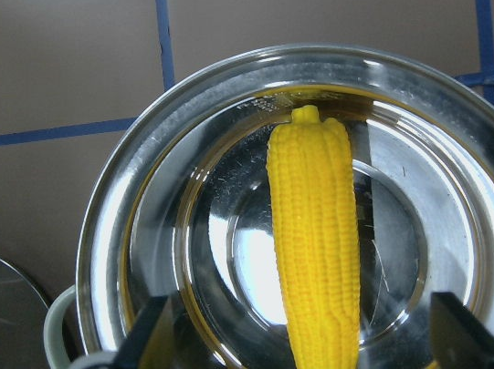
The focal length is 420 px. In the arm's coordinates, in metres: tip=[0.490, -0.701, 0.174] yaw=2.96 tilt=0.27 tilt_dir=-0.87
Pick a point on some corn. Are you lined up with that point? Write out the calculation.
Corn: at (310, 157)
Going straight down, the gripper lands at: (318, 266)
Error right in the picture: about -0.002 m
Error up in the picture: about 0.059 m
Picture right, in the arm's axes = (cos(yaw), sin(yaw)) = (cos(2.96), sin(2.96)) = (-0.984, 0.181)
Picture up, in the arm's axes = (-sin(yaw), cos(yaw)) = (-0.181, -0.984)
Move = error right * picture right + error up * picture up = -0.002 * (-0.984, 0.181) + 0.059 * (-0.181, -0.984) = (-0.009, -0.058) m
Target = tip + move = (0.490, -0.701) + (-0.009, -0.058) = (0.481, -0.759) m
Length of the move = sqrt((-0.009)^2 + (-0.058)^2) = 0.059 m
Lined up (within 0.02 m)? 0.059 >= 0.02, so no
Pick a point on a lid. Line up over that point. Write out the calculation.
Lid: at (457, 200)
Going straight down, the gripper lands at: (318, 266)
Error right in the picture: about 0.075 m
Error up in the picture: about 0.034 m
Picture right, in the arm's axes = (cos(yaw), sin(yaw)) = (cos(2.96), sin(2.96)) = (-0.984, 0.181)
Picture up, in the arm's axes = (-sin(yaw), cos(yaw)) = (-0.181, -0.984)
Move = error right * picture right + error up * picture up = 0.075 * (-0.984, 0.181) + 0.034 * (-0.181, -0.984) = (-0.080, -0.020) m
Target = tip + move = (0.490, -0.701) + (-0.080, -0.020) = (0.410, -0.721) m
Length of the move = sqrt((-0.080)^2 + (-0.020)^2) = 0.082 m
Lined up to begin with (within 0.02 m)? 0.082 >= 0.02, so no
